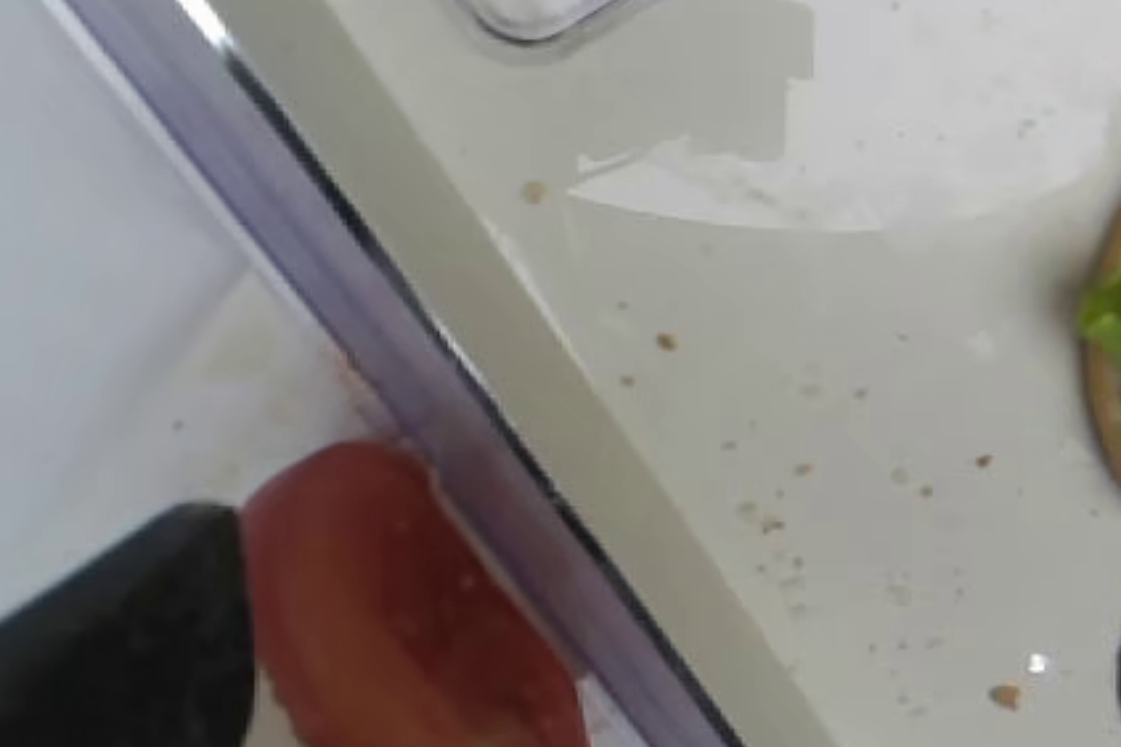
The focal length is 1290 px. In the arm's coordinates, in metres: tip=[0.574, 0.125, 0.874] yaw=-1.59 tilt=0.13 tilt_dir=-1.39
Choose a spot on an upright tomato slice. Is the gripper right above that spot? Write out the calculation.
Upright tomato slice: pixel (427, 700)
Going straight down, the gripper lands at: (609, 278)
Gap right in the picture ≈ -0.029 m
Gap up in the picture ≈ -0.042 m
Picture right, in the arm's axes = (cos(yaw), sin(yaw)) = (cos(-1.59), sin(-1.59)) = (-0.019, -1.000)
Picture up, in the arm's axes = (-sin(yaw), cos(yaw)) = (1.000, -0.019)
Move = gap right × picture right + gap up × picture up = -0.029 × (-0.019, -1.000) + (-0.042) × (1.000, -0.019) = (-0.041, 0.030) m
Target = tip + move = (0.574, 0.125) + (-0.041, 0.030) = (0.533, 0.155) m
Distance to move = √((-0.041)² + 0.030²) = 0.051 m
Lined up (within 0.02 m)? 0.051 ≥ 0.02, so no
